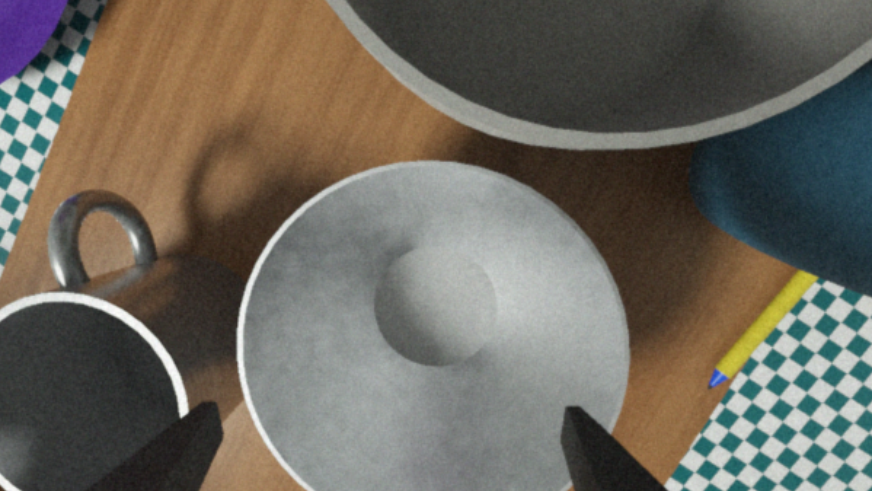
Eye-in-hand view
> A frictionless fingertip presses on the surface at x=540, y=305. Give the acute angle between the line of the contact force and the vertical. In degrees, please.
54°.
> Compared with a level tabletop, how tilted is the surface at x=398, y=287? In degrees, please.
0°.
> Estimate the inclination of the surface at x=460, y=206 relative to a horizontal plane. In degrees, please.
57°.
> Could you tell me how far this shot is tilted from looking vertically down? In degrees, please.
10°.
